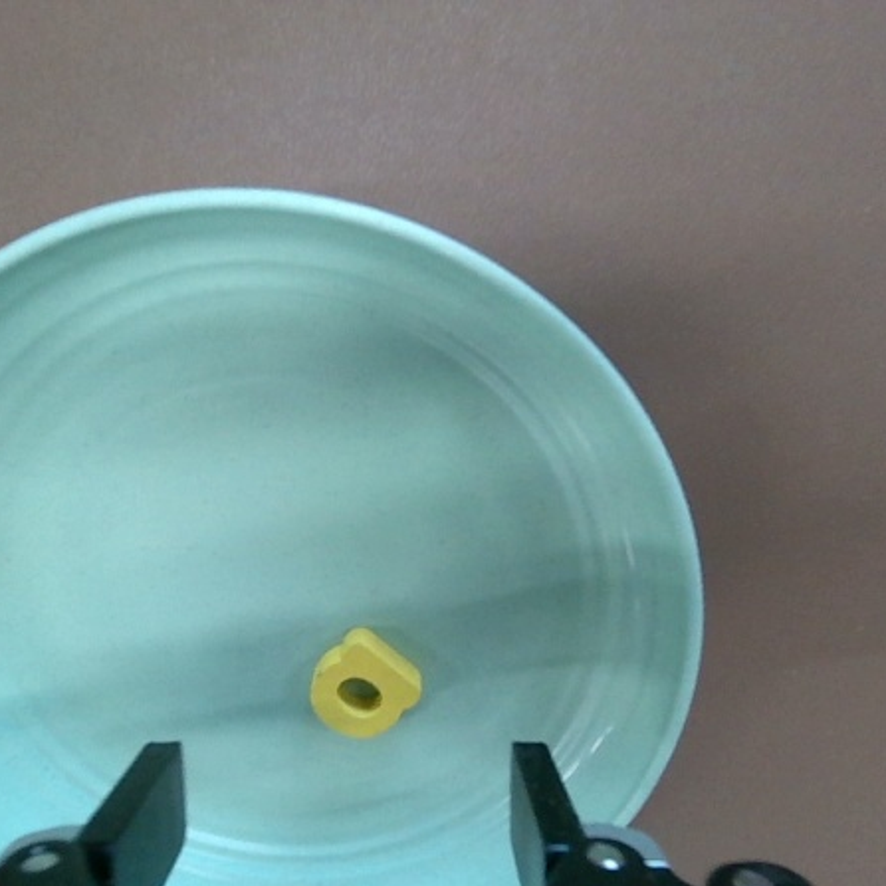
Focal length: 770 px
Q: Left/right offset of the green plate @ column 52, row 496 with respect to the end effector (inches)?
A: 2.9in left
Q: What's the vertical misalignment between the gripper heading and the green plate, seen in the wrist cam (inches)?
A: 2.2in up
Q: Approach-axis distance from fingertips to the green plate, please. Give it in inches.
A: Roughly 1.1in
